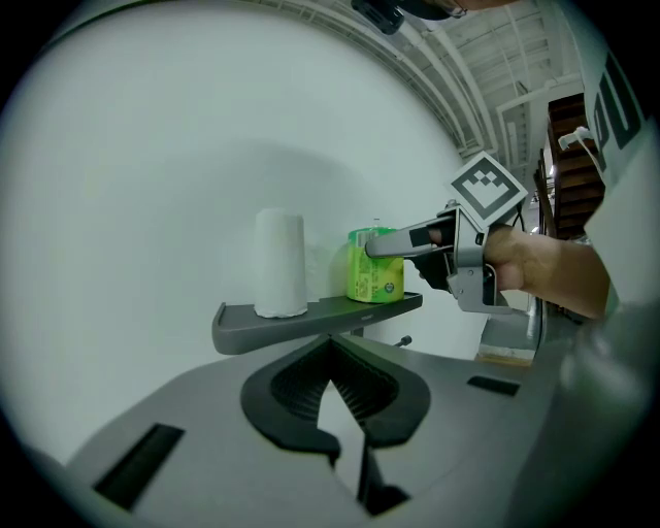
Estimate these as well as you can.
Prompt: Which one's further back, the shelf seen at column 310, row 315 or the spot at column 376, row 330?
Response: spot at column 376, row 330

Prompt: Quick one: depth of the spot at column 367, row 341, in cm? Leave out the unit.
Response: 9.2

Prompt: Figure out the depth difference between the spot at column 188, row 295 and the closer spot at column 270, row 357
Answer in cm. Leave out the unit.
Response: 7.5

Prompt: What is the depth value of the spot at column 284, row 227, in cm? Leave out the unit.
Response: 14.1

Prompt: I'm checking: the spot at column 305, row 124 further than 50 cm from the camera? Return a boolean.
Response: false

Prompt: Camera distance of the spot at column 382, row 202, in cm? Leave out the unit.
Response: 33.2

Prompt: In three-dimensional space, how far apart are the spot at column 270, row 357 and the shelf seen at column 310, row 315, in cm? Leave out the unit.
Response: 7.2

